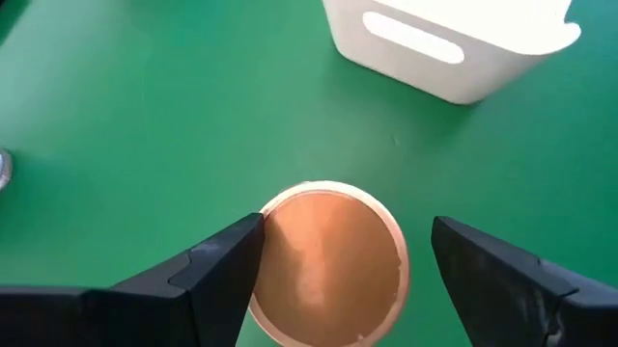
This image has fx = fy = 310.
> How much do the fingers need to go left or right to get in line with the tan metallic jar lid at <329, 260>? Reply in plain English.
4 mm left to line up with the tan metallic jar lid at <329, 260>.
